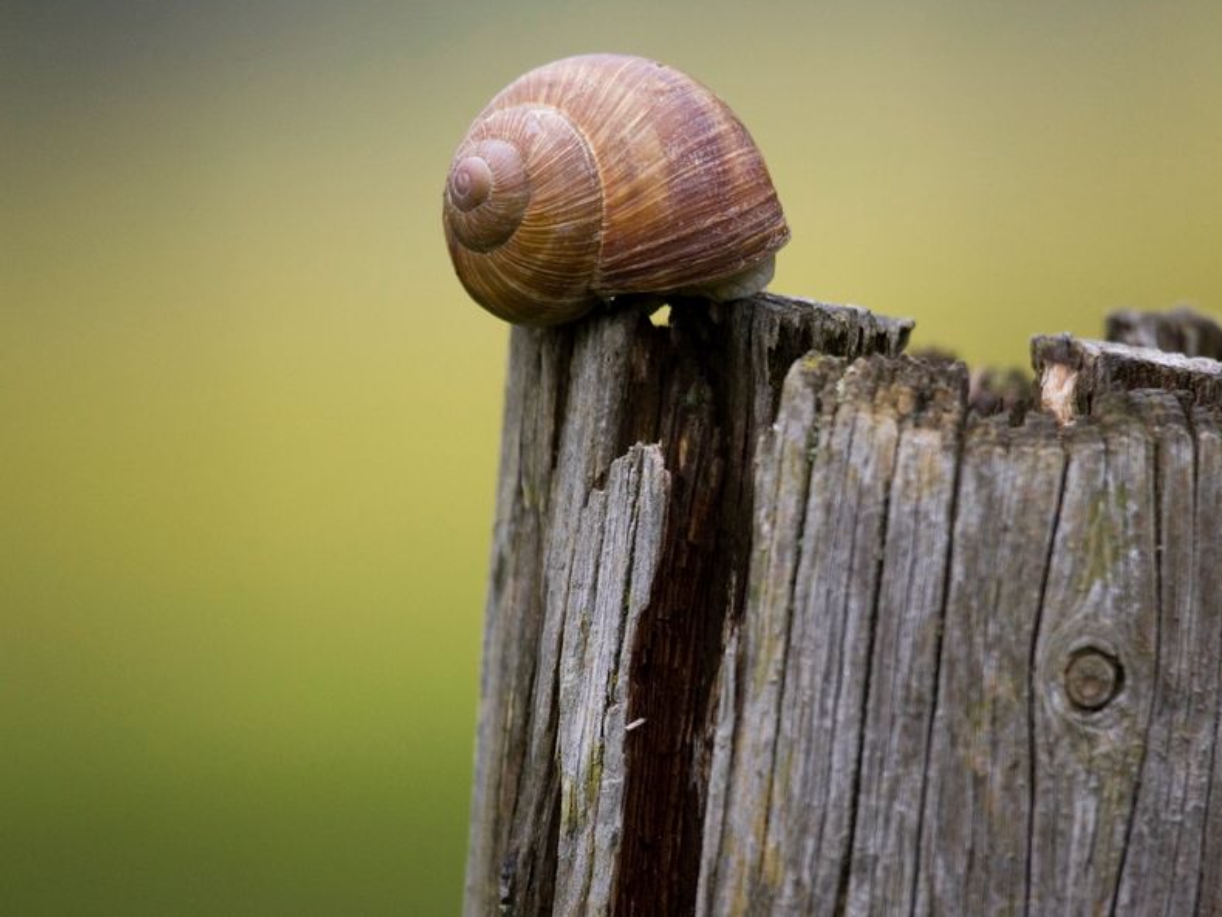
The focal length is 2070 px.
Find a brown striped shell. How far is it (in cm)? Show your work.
Position in the image: (608, 194)
Edges: (444, 197), (772, 187)
Span in pixels = sqrt((772 - 444)^2 + (197 - 187)^2) = 328 px
Physical span: about 3.8 cm
Depth = focal length * physical span / span in pixels = 2070 * 3.8 / 328 = 24.0 cm
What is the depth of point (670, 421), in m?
0.242
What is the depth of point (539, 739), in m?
0.243
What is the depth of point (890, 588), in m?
0.203
